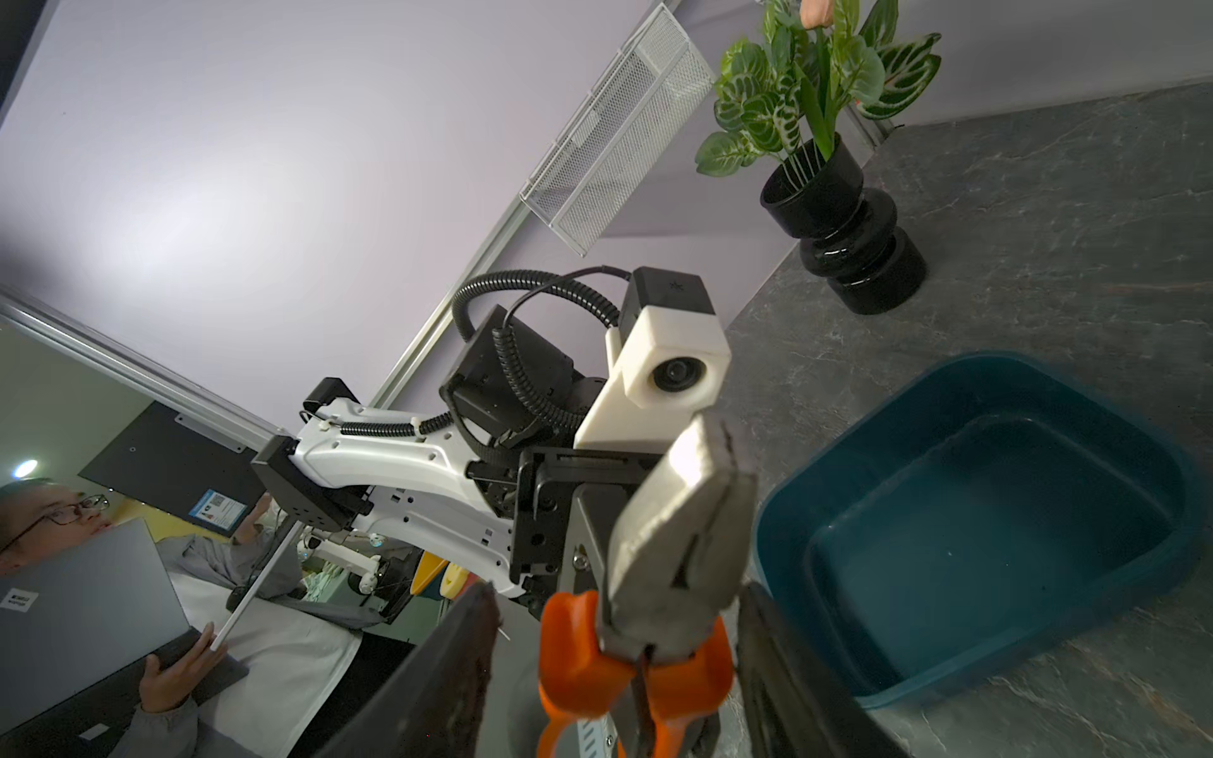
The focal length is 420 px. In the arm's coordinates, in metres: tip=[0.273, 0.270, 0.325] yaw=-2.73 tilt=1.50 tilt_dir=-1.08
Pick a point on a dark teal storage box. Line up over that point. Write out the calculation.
Dark teal storage box: pixel (1000, 511)
Spot straight below the gripper: (616, 612)
Offset right in the picture ≈ 0.072 m
Offset up in the picture ≈ 0.155 m
Picture right, in the arm's axes = (cos(yaw), sin(yaw)) = (cos(-2.73), sin(-2.73)) = (-0.916, -0.400)
Picture up, in the arm's axes = (-sin(yaw), cos(yaw)) = (0.400, -0.916)
Move = offset right × picture right + offset up × picture up = 0.072 × (-0.916, -0.400) + 0.155 × (0.400, -0.916) = (-0.004, -0.171) m
New position = tip + move = (0.273, 0.270) + (-0.004, -0.171) = (0.269, 0.099) m
Distance to move = √((-0.004)² + (-0.171)²) = 0.171 m
Lined up already (within 0.02 m)? 0.171 ≥ 0.02, so no
